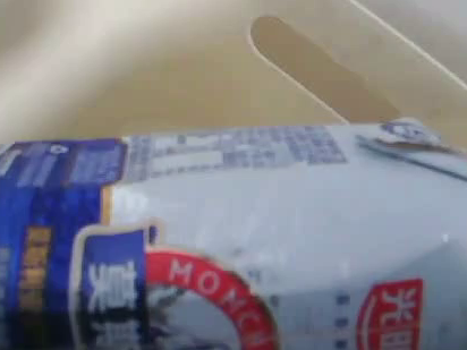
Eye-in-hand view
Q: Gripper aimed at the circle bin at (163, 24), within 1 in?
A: nope
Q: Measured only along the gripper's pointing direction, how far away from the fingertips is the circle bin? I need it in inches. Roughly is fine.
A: Approximately 5 in.
